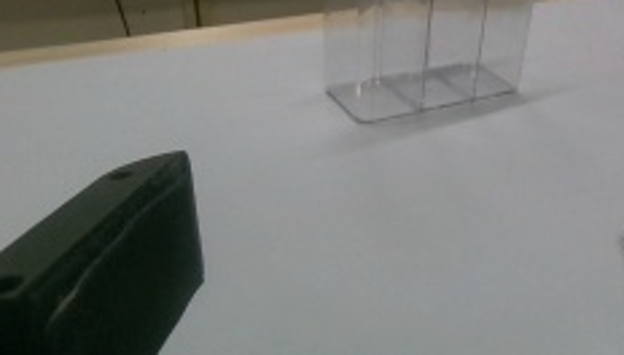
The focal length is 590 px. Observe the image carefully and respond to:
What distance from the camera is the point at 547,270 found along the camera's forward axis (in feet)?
0.800

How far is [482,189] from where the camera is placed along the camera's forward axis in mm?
296

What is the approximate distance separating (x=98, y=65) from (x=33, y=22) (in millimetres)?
1092

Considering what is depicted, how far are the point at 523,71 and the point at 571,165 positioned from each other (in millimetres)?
133

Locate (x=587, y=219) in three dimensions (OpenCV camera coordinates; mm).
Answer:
(135, 21, 272)

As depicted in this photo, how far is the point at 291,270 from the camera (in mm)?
252

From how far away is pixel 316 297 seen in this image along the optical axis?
0.783 feet

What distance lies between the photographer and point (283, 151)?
0.331 metres

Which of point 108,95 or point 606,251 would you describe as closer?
point 606,251

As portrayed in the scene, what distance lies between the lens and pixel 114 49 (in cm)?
51.7

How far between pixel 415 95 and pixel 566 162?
0.100 meters

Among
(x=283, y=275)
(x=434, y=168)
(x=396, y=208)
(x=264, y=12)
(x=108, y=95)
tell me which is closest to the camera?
(x=283, y=275)

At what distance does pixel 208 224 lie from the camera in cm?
28.0

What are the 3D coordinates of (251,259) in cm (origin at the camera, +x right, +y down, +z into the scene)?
(-2.4, 3.4, 25.9)

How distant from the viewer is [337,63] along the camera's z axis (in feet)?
1.196

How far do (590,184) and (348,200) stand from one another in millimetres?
131

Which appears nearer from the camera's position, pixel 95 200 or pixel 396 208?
pixel 95 200

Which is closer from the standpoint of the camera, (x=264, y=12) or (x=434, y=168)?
(x=434, y=168)

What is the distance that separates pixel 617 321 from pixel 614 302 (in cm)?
1.0

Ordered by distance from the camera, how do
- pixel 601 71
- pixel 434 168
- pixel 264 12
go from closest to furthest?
pixel 434 168 < pixel 601 71 < pixel 264 12

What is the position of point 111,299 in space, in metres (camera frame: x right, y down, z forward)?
(-0.022, 0.014, 0.073)

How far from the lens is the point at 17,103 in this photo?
385 mm

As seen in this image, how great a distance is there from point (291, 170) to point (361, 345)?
0.398ft
